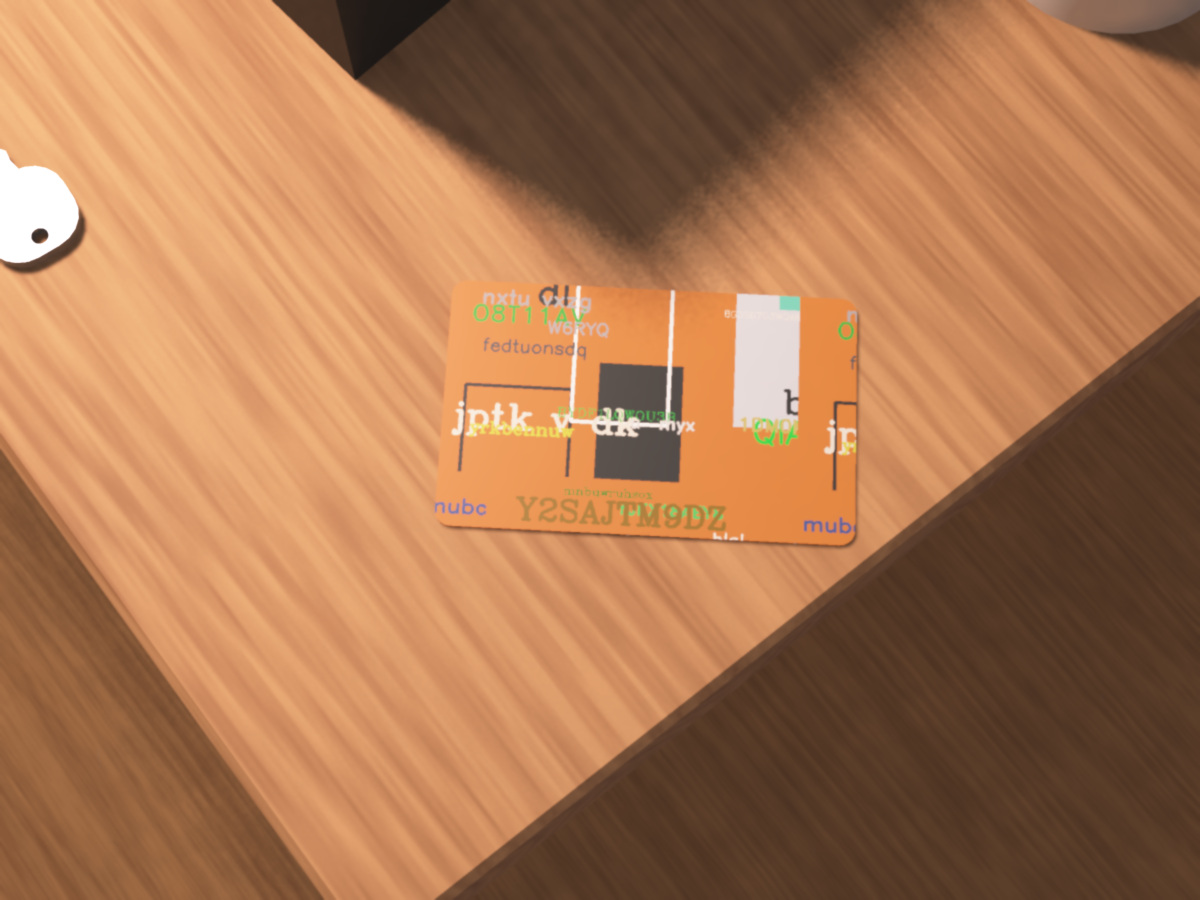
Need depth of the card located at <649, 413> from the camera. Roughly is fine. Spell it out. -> Fifteen inches.
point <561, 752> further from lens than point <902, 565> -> No.
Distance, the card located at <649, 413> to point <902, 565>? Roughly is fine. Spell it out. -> Thirty inches.
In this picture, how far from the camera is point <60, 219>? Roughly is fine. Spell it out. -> Fifteen inches.
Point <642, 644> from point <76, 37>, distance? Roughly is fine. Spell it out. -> Seven inches.
